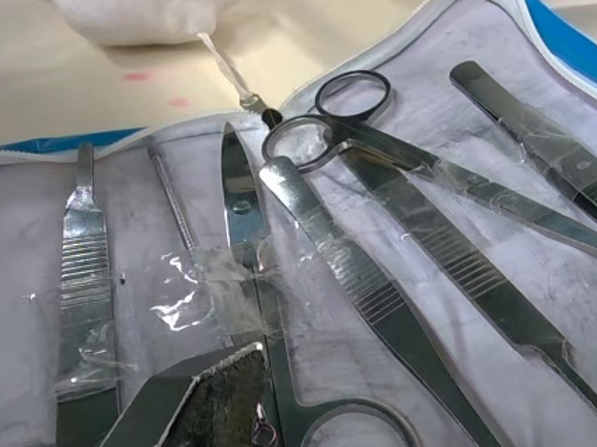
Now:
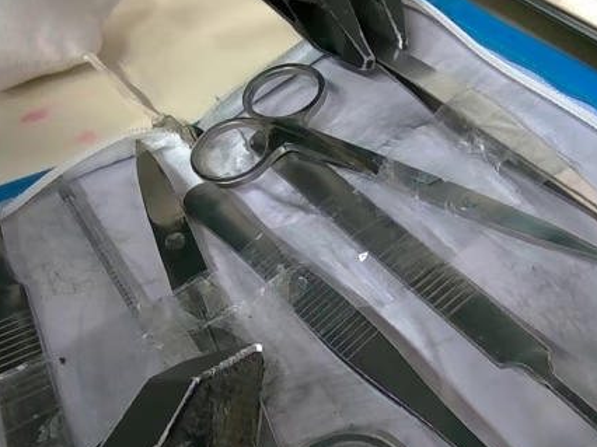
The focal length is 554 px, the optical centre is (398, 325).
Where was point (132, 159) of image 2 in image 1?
[218, 134]
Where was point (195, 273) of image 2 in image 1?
[253, 234]
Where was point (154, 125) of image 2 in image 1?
[242, 104]
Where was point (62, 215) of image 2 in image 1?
[146, 167]
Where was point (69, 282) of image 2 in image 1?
[142, 218]
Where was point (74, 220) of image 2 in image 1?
[158, 170]
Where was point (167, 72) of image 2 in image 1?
[265, 66]
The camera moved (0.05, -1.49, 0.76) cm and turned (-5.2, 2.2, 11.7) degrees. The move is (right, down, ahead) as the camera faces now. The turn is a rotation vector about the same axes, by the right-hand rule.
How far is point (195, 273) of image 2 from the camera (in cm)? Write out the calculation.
In image 1: (253, 234)
Lens distortion: small
Without the rotation = (253, 234) rotated by (5.2, -2.2, -11.7) degrees = (206, 215)
Shift in y = 215 − 273 = -58 px
Pixels from centre = 215 − 325 = -110 px
Depth = (focal length × move down − pixels from centre × move ahead) / shift = (554 × (-1.49) − (-110) × 0.76) / (-58) = (-825.46 − (-83.6)) / (-58) = -741.86 / (-58) = 12.8 cm
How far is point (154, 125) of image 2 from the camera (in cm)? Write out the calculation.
In image 1: (242, 104)
Lens distortion: small
Without the rotation = (242, 104) rotated by (5.2, -2.2, -11.7) degrees = (163, 81)
Shift in y = 81 − 125 = -44 px
Pixels from centre = 81 − 325 = -244 px
Depth = (focal length × move down − pixels from centre × move ahead) / shift = (554 × (-1.49) − (-244) × 0.76) / (-44) = (-825.46 − (-185.44)) / (-44) = -640.02 / (-44) = 14.5 cm
